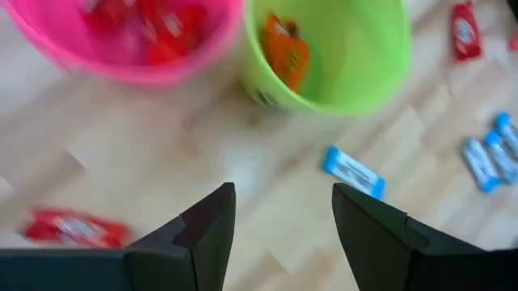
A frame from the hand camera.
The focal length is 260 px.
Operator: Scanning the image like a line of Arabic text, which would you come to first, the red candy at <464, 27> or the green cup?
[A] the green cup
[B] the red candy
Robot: B
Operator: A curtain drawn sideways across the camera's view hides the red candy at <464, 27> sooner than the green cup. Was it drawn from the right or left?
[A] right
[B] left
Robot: A
